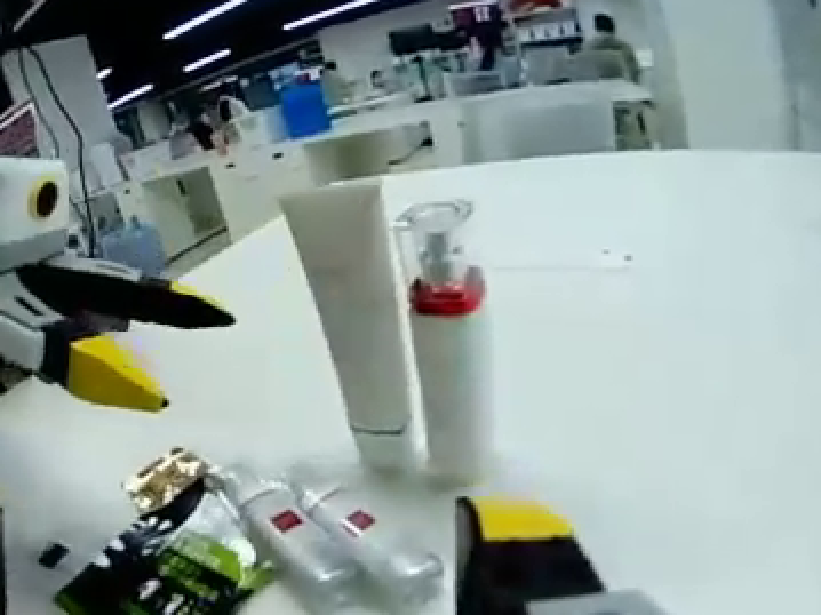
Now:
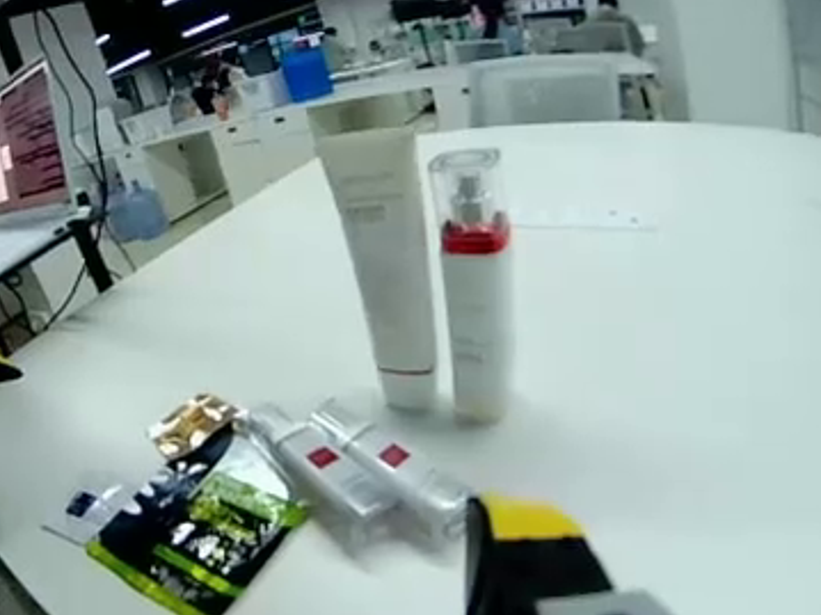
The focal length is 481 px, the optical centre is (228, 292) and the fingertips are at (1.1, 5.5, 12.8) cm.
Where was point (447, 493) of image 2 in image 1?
[412, 559]
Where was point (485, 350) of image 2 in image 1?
[458, 411]
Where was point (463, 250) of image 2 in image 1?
[432, 310]
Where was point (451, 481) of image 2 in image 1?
[417, 547]
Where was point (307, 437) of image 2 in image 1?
[273, 499]
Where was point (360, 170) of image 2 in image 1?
[324, 229]
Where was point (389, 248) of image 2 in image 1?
[357, 308]
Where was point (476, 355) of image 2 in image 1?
[449, 416]
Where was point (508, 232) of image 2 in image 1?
[482, 287]
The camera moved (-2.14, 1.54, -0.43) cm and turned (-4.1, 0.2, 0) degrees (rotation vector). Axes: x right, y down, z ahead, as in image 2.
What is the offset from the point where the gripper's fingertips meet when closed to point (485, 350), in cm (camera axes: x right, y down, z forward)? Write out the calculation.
Same point in image 1: (458, 411)
Lens distortion: too large to triangulate
Depth ≈ 24.4 cm
Right of the camera ≈ 14.7 cm
Down from the camera ≈ 3.3 cm
Offset = (right, down, depth) - fingertips = (14.7, 3.3, 24.4) - (1.1, 5.5, 12.8) = (13.6, -2.2, 11.6) cm
Would closing now pinch that exact spot? no
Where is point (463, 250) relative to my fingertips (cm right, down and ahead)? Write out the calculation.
Same point in image 1: (432, 310)
Lens distortion: too large to triangulate
Depth ≈ 22.8 cm
Right of the camera ≈ 12.2 cm
Down from the camera ≈ -2.2 cm
Offset = (right, down, depth) - fingertips = (12.2, -2.2, 22.8) - (1.1, 5.5, 12.8) = (11.1, -7.7, 10.0) cm
Would closing now pinch that exact spot? no
